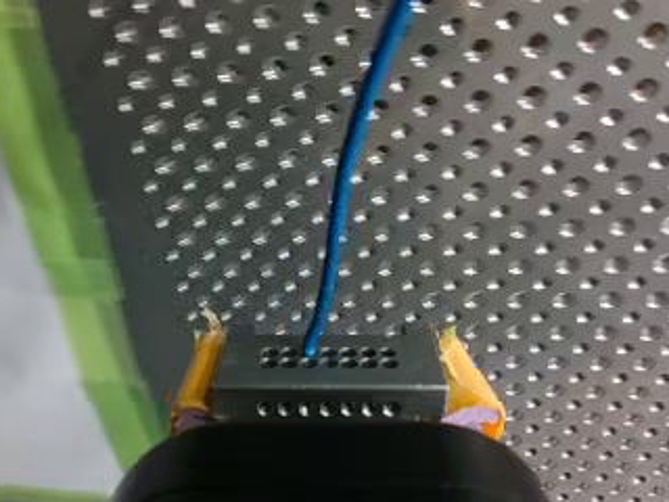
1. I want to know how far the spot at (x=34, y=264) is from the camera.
Approx. 34.5 centimeters.
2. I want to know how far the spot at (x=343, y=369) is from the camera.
Approx. 11.4 centimeters.
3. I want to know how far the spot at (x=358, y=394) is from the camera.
Approx. 10.9 centimeters.
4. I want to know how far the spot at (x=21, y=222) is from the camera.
Approx. 33.0 centimeters.
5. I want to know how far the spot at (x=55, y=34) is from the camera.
Approx. 26.7 centimeters.
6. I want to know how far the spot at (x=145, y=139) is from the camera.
Approx. 28.7 centimeters.
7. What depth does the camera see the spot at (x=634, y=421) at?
Approx. 34.0 centimeters.
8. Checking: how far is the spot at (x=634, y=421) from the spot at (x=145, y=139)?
Approx. 28.9 centimeters.
